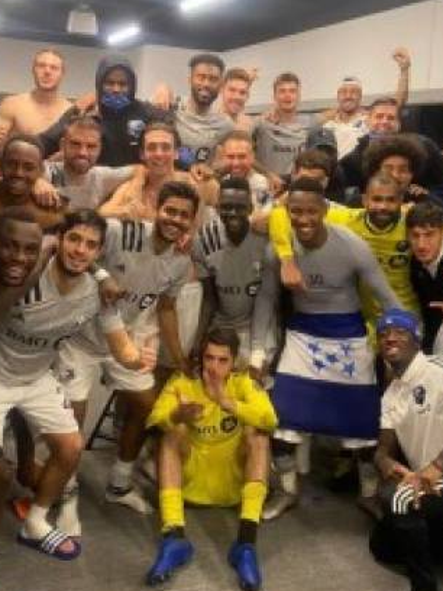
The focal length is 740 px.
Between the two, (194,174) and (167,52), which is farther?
(167,52)

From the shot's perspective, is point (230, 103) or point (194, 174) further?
point (230, 103)

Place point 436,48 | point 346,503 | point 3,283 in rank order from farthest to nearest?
1. point 436,48
2. point 346,503
3. point 3,283

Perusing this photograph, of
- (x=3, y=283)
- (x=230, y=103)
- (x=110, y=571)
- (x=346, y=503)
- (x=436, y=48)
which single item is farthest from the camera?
(x=436, y=48)

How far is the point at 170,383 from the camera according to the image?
3.22 m

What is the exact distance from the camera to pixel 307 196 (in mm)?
3074

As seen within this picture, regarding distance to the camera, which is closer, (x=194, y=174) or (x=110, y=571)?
(x=110, y=571)

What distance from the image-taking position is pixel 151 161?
10.7 feet

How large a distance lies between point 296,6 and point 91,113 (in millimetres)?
5966

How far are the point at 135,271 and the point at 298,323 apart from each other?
784 mm

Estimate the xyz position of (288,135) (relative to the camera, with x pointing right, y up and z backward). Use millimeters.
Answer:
(434, 1033, -4729)

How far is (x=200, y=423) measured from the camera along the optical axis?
10.4 feet

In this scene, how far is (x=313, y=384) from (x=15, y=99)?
216 cm

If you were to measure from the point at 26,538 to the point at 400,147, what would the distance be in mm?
2331

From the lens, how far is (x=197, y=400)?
125 inches

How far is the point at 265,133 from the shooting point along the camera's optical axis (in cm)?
470

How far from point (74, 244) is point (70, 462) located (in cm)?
84

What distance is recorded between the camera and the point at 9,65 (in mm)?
13600

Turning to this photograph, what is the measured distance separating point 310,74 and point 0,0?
4.81 m

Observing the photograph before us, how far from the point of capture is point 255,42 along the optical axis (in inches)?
448

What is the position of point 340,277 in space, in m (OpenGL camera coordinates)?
(0.52, 0.08, -3.20)

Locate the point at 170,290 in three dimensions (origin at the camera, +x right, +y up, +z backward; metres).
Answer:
(-0.22, 0.02, -3.23)

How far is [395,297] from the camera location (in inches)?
127
